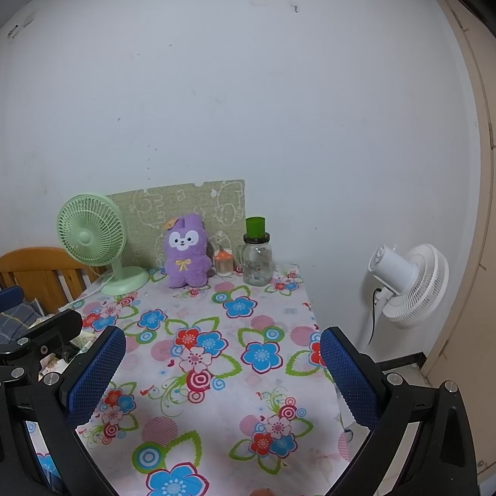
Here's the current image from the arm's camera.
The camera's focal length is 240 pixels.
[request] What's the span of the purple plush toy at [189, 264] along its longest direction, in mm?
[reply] 217
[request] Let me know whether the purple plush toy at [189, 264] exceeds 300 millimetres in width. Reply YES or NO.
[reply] NO
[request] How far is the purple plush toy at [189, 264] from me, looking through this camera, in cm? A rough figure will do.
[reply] 67
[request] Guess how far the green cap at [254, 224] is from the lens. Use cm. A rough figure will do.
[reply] 60
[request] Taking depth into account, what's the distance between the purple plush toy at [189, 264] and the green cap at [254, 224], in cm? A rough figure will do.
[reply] 22
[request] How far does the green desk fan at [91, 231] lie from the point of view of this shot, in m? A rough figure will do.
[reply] 0.55
